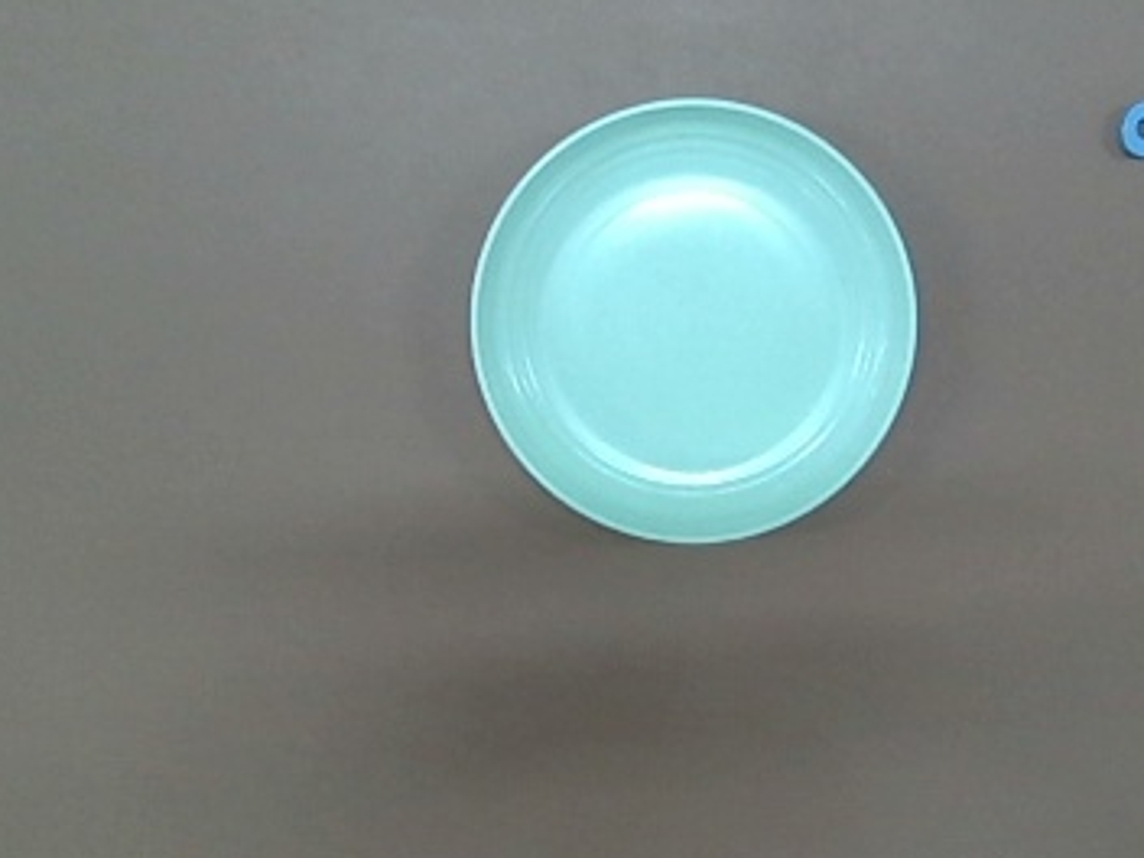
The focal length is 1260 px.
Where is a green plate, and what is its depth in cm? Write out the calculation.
Position in the image: (697, 294)
Edges: (472, 321), (914, 321)
Apparent size = 914 - 472 = 442 px
Real size: about 19.7 cm
Depth = focal length * real size / apparent size = 1260 * 19.7 / 442 = 56.2 cm
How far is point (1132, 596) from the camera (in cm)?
61.0
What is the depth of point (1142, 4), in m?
0.566
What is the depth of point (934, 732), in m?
0.619
